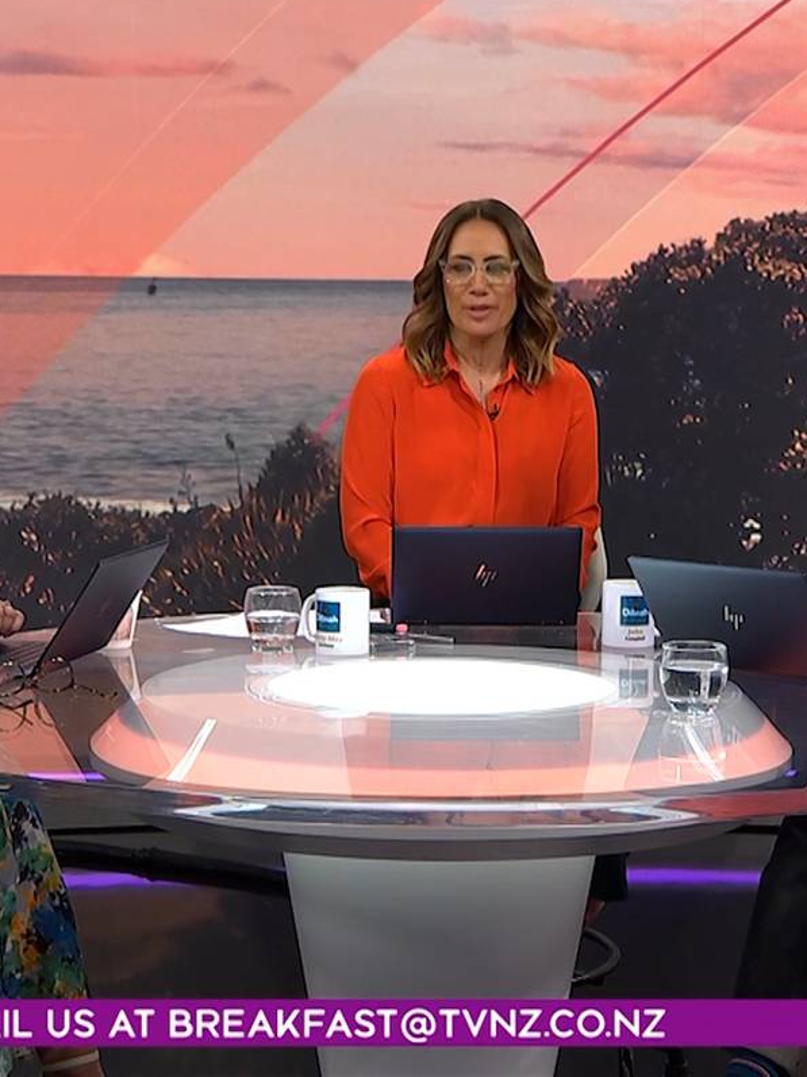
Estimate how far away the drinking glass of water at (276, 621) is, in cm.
269.7
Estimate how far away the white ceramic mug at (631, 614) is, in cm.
277.5
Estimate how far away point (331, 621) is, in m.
2.674
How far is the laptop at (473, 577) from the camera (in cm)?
300.0
